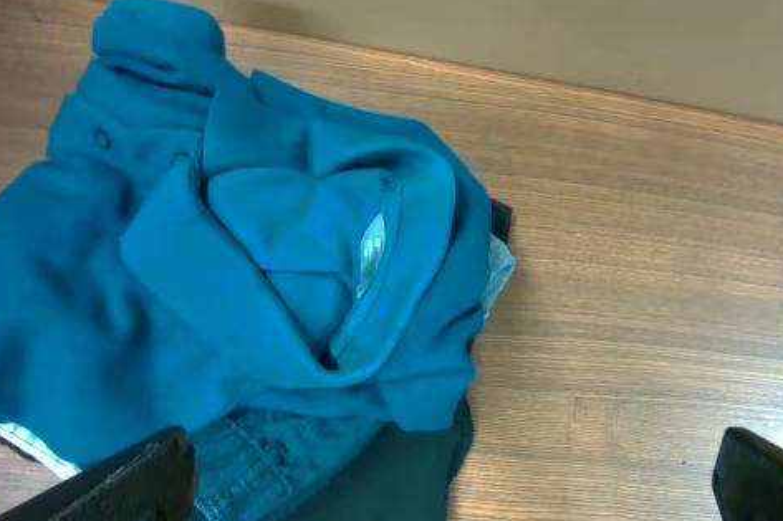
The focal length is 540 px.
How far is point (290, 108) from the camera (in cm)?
34.1
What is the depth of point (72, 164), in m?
0.299
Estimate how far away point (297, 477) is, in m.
0.291
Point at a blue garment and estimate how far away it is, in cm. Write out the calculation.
Location: (148, 305)
Endpoints: (18, 179), (456, 402)
Apparent size = sqrt((456 - 18)^2 + (402 - 179)^2) = 492 px
Physical size: about 26.5 cm
Distance from the camera = focal length * physical size / apparent size = 540 * 26.5 / 492 = 29.1 cm
